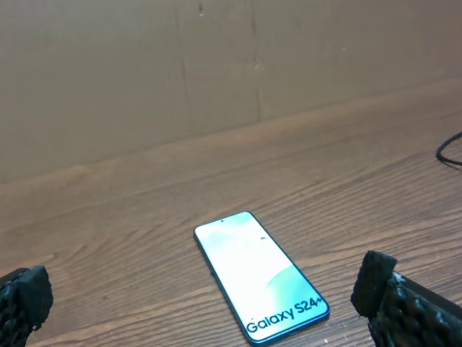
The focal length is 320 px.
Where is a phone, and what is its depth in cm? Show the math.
Pixel: (261, 275)
Edge pixels: (222, 293), (289, 258)
Apparent size = sqrt((289 - 222)^2 + (293 - 258)^2) = 76 px
True size: about 7.5 cm
Depth = focal length * true size / apparent size = 320 * 7.5 / 76 = 31.6 cm
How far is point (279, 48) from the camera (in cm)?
61.2
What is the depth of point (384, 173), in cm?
42.8
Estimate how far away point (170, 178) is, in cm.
50.0
